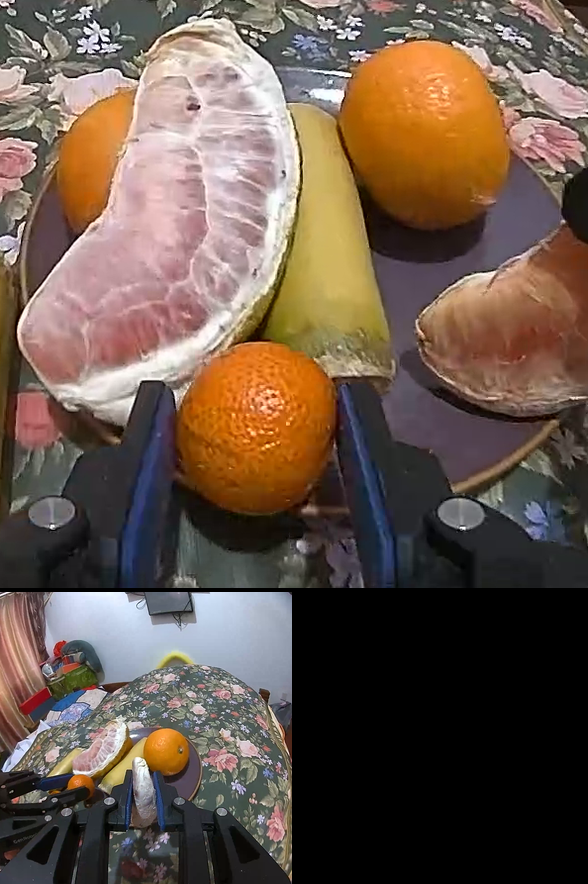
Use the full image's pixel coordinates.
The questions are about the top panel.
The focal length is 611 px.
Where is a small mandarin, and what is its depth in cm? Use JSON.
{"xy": [255, 429], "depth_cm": 10.8}
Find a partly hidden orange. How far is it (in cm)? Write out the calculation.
Location: (94, 156)
Edges: (66, 224), (105, 97)
Apparent size = sqrt((105 - 66)^2 + (224 - 97)^2) = 133 px
Real size ≈ 4.1 cm
Distance = focal length * real size / apparent size = 611 * 4.1 / 133 = 18.8 cm
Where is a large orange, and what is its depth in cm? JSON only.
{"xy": [422, 130], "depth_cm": 18.3}
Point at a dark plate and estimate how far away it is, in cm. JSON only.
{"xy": [515, 221], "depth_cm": 21.9}
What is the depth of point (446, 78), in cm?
18.6
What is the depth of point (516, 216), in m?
0.220
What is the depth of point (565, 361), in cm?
13.7
